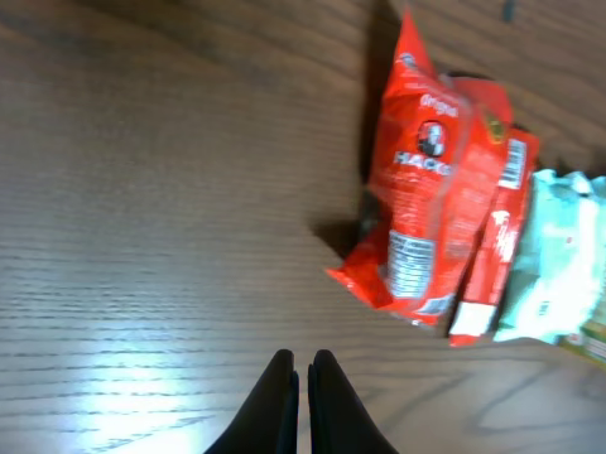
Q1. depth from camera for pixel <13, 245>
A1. 17.2 centimeters.

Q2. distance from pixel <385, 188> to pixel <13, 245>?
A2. 16.9 centimeters.

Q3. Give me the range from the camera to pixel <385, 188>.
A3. 20.3 centimeters.

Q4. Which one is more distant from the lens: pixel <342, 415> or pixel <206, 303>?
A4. Pixel <206, 303>.

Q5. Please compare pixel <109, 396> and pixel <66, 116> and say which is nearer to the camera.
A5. Pixel <66, 116>.

